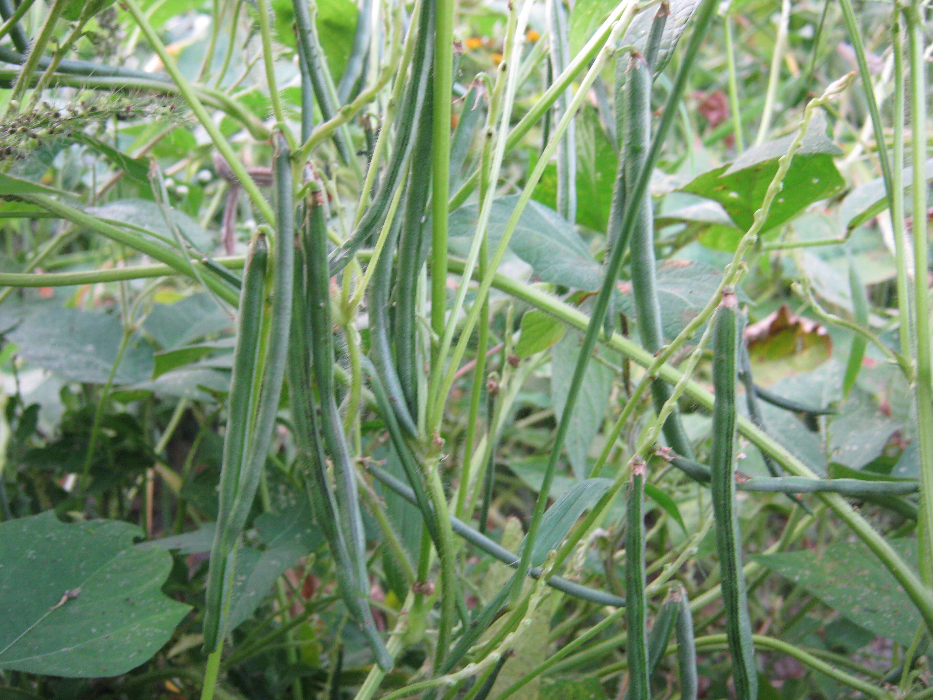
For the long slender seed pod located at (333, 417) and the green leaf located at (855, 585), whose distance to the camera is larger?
the green leaf

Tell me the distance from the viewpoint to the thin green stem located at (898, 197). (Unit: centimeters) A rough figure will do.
23 centimeters

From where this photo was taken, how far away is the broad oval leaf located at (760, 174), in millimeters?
259 millimeters

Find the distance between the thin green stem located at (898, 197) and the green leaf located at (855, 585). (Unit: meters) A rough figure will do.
0.11 meters

